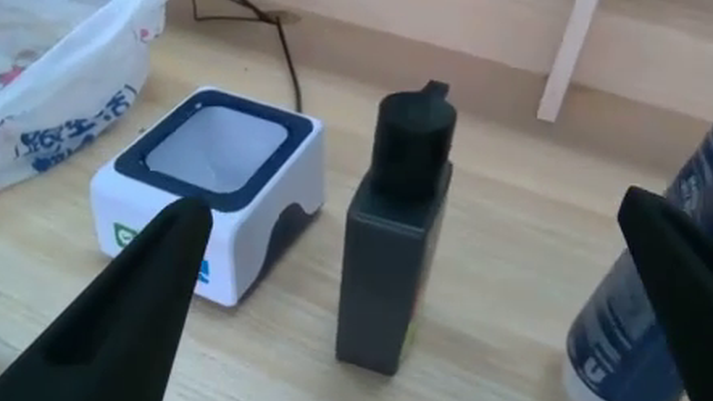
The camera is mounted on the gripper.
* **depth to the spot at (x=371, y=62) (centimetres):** 55.2
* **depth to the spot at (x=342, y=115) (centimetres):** 46.8
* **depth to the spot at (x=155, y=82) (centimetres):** 49.2
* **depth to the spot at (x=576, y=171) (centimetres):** 41.8
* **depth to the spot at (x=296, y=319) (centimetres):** 29.5
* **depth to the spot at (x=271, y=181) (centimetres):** 29.1
